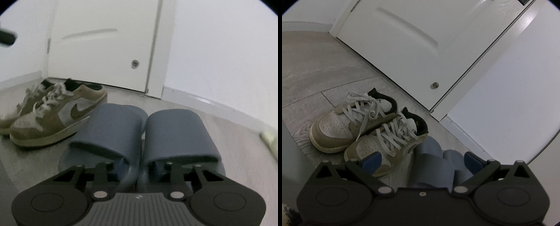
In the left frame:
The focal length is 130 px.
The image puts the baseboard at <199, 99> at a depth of 578 millimeters.
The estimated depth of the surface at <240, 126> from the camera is 454 millimeters.
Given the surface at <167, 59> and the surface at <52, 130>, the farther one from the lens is the surface at <167, 59>.
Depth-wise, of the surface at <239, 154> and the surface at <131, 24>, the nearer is the surface at <239, 154>.
